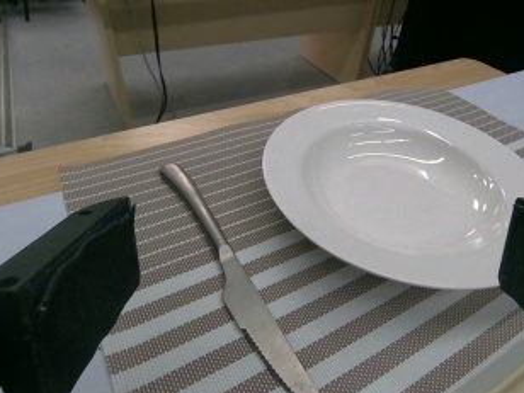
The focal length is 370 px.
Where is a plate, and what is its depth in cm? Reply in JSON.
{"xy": [402, 182], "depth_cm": 31.2}
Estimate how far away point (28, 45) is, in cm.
224.2
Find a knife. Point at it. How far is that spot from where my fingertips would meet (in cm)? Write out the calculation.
Where the fingertips would meet: pixel (311, 210), depth ~ 11.2 cm
Knife: pixel (237, 288), depth ~ 22.9 cm
Forward = object depth - fingertip depth = 22.9 - 11.2 = 11.7 cm
Right of the fingertips ~ -3.6 cm
Down from the fingertips ~ 5.0 cm
Distance = sqrt(forward**2 + right**2 + down**2) = sqrt(11.7**2 + (-3.6)**2 + 5.0**2) = 13.2 cm
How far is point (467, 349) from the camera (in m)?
0.21
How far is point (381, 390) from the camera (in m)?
0.19
